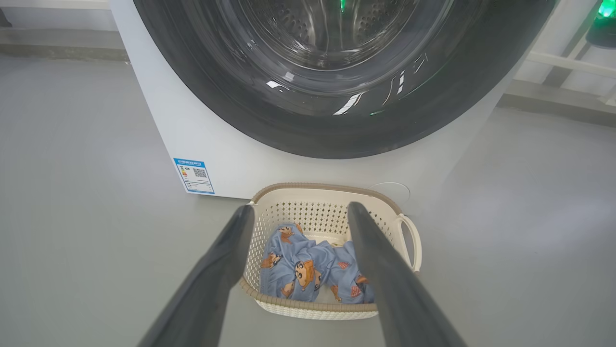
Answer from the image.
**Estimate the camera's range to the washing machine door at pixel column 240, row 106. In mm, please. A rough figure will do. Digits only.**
363

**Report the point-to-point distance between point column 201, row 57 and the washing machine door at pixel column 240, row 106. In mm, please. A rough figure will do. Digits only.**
81

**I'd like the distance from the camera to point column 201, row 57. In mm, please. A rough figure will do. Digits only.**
319

